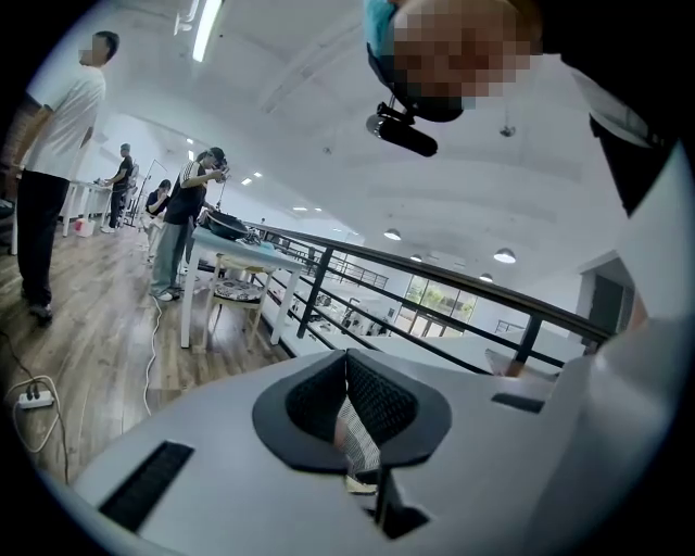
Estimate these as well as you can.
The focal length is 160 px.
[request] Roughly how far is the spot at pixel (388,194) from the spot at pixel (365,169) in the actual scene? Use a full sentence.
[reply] The 3D distance between the spot at pixel (388,194) and the spot at pixel (365,169) comes to 3.7 ft.
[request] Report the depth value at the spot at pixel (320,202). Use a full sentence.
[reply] The distance from the camera to the spot at pixel (320,202) is 13.5 ft.
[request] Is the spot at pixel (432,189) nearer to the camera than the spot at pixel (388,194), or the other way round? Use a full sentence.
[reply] Out of the spot at pixel (388,194) and the spot at pixel (432,189), closest to the camera is the spot at pixel (432,189).
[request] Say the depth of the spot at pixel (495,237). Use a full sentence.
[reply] From where the picture was taken, the spot at pixel (495,237) is about 13.0 ft away.
